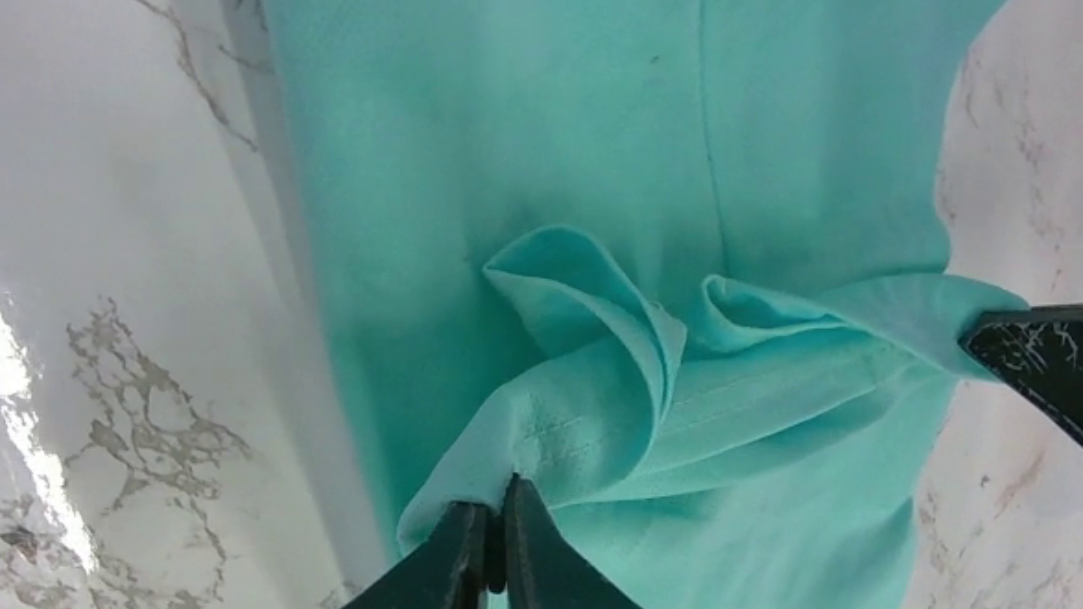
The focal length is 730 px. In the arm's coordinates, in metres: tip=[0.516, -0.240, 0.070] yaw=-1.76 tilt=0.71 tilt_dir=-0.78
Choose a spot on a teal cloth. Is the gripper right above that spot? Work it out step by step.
Teal cloth: pixel (630, 240)
Where the gripper would land: (424, 427)
Gap right in the image ≈ 0.058 m
Gap up in the image ≈ 0.045 m
Image right, in the arm's axes = (cos(yaw), sin(yaw)) = (cos(-1.76), sin(-1.76)) = (-0.188, -0.982)
Image up, in the arm's axes = (-sin(yaw), cos(yaw)) = (0.982, -0.188)
Move = gap right · image right + gap up · image up = 0.058 · (-0.188, -0.982) + 0.045 · (0.982, -0.188) = (0.033, -0.065) m
New position = tip + move = (0.516, -0.240) + (0.033, -0.065) = (0.549, -0.305) m
Distance to move = √(0.033² + (-0.065)²) = 0.073 m
Lined up (within 0.02 m)? 0.073 ≥ 0.02, so no
